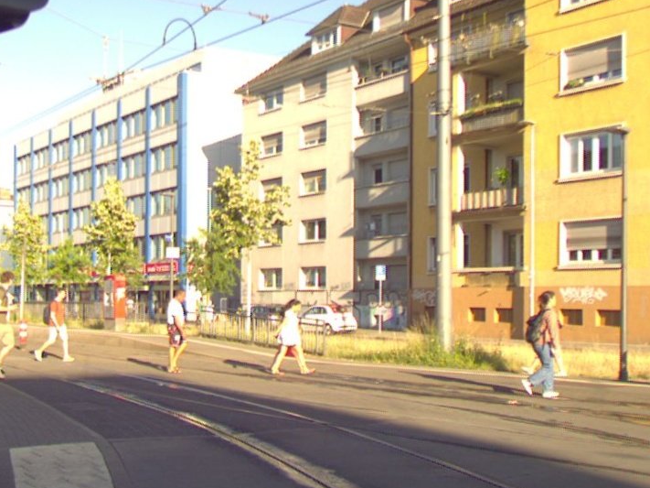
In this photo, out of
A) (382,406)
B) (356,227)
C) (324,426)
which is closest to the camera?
(324,426)

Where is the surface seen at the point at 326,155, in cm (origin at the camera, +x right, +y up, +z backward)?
(-9, 491, -5364)

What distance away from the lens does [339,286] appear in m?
52.5

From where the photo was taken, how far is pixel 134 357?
22.2 m

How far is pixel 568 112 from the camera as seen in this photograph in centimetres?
3864

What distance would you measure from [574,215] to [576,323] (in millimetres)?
4060

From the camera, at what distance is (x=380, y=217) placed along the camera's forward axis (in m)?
52.3

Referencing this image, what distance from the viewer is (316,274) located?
54.6 metres

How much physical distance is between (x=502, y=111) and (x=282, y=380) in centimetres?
2742

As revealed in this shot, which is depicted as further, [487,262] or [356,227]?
[356,227]

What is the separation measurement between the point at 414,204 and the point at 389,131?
13.9ft

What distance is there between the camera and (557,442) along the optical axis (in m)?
9.70

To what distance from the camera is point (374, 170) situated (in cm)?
5295

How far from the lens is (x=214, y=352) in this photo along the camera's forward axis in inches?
916

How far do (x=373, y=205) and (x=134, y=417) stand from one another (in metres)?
40.8

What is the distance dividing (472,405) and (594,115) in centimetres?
2688

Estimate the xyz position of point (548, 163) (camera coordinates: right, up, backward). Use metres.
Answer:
(8.64, 3.07, -39.21)

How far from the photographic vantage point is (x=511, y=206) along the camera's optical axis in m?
44.2

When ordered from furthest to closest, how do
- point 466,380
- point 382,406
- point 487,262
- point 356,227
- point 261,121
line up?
1. point 261,121
2. point 356,227
3. point 487,262
4. point 466,380
5. point 382,406

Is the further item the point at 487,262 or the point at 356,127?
the point at 356,127

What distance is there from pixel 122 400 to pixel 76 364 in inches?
303

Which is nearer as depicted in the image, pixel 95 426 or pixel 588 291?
pixel 95 426

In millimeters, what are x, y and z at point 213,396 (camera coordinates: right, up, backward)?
(-1634, -2178, -13248)
